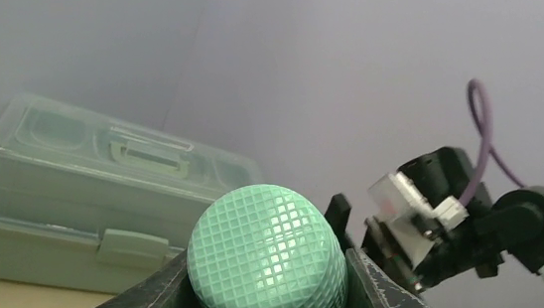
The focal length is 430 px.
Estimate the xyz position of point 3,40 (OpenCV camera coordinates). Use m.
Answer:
(-0.374, -0.157, 0.632)

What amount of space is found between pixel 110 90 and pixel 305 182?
1.306 feet

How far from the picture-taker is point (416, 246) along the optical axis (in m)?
0.332

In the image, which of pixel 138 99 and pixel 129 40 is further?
pixel 138 99

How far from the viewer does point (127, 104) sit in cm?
87.2

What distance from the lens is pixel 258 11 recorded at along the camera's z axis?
32.40 inches

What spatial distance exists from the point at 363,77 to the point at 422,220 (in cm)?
45.3

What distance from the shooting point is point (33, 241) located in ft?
1.898

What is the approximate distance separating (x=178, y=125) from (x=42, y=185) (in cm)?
41.7

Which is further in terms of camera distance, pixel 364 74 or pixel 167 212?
pixel 364 74

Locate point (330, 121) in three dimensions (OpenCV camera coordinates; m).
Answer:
(0.105, -0.056, 0.763)

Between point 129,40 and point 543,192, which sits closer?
point 543,192

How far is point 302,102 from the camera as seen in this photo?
0.789 meters

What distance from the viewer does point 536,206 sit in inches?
13.23

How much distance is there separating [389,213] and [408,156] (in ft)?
1.288

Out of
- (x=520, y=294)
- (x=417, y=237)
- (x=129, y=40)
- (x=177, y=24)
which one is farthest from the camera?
(x=177, y=24)

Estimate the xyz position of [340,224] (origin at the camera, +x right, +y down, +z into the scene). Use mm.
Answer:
(63, 65, 390)

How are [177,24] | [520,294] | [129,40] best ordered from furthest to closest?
1. [177,24]
2. [129,40]
3. [520,294]

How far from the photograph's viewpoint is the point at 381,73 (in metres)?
0.705

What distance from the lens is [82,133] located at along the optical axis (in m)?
0.634

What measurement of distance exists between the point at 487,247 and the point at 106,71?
688mm

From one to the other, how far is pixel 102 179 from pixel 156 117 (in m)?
0.388

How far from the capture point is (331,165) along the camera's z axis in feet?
2.523
